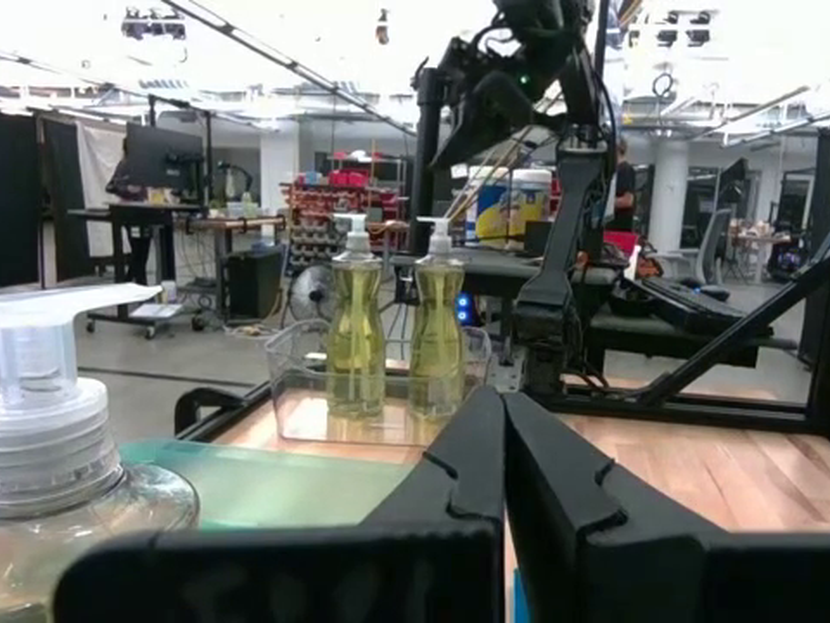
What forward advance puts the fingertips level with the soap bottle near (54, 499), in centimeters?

0.9

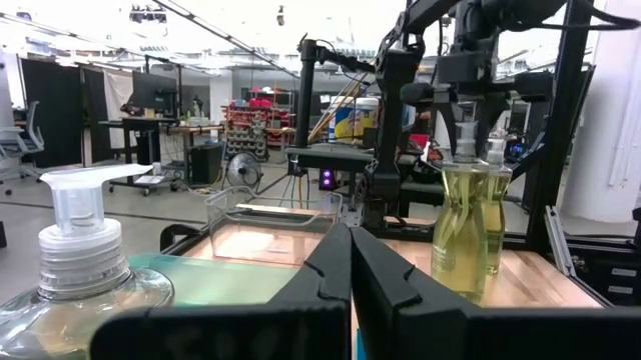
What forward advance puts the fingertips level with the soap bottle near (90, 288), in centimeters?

0.9

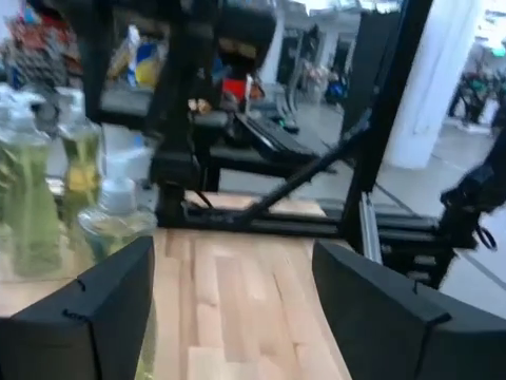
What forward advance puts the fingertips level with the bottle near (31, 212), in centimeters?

33.9

